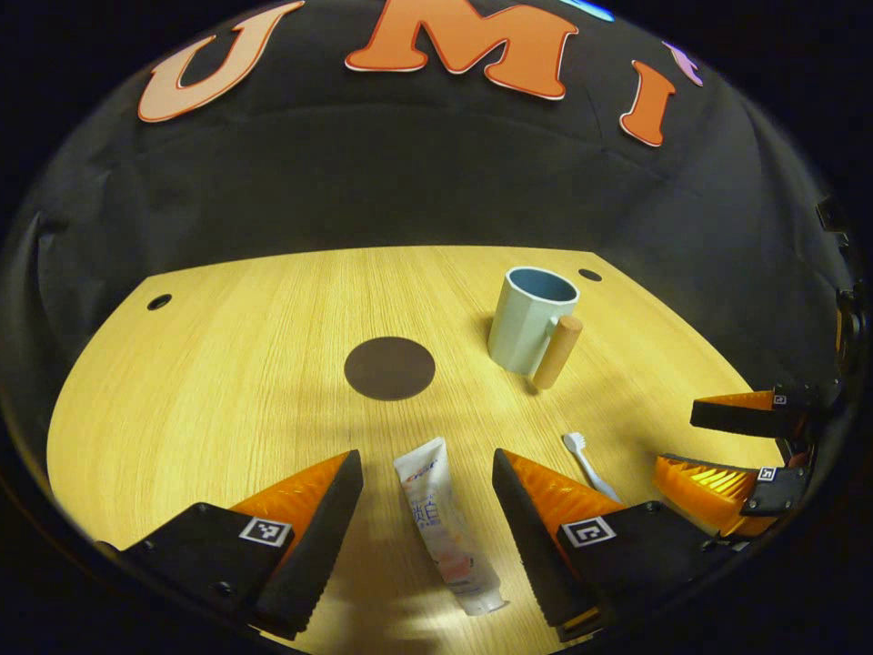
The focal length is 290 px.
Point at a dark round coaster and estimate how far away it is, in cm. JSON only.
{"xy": [390, 367], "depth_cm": 30.9}
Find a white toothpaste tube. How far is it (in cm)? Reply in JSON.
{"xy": [445, 526], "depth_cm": 16.1}
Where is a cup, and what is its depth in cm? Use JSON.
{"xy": [529, 317], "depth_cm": 27.0}
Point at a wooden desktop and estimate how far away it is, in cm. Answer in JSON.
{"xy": [227, 363], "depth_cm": 28.1}
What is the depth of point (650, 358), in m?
0.361
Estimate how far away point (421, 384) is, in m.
0.294
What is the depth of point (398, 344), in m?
0.339
